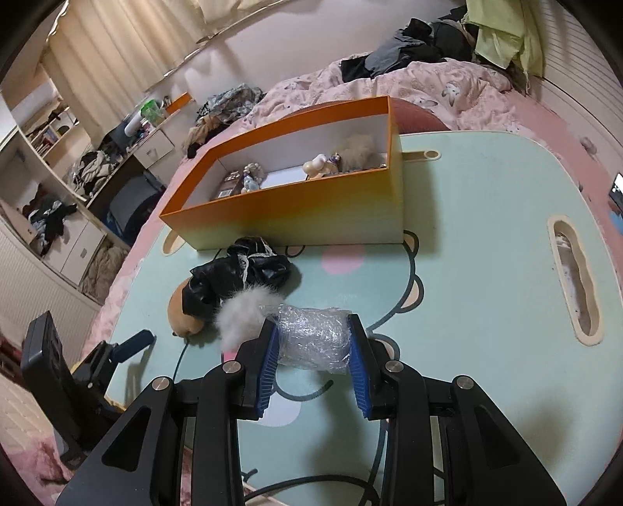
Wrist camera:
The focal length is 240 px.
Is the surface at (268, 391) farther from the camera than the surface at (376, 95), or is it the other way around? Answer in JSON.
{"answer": "surface at (376, 95)"}
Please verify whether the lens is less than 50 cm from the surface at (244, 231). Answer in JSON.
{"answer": true}
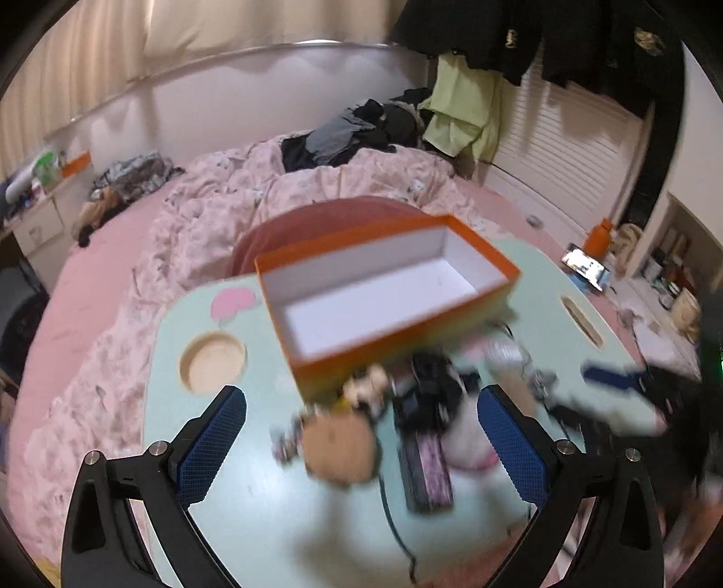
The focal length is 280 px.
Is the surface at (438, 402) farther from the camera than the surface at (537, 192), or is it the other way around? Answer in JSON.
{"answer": "surface at (537, 192)"}
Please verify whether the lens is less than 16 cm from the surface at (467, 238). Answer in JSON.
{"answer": false}
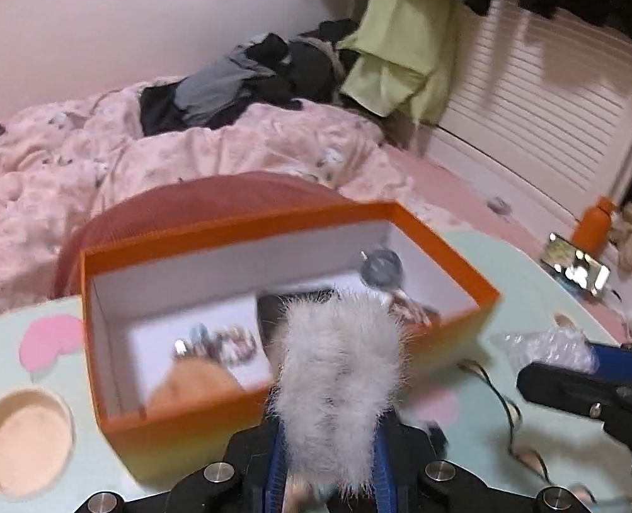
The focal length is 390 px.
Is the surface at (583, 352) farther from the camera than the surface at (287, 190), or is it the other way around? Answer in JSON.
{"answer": "surface at (287, 190)"}
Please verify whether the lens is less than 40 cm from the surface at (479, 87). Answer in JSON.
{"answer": false}
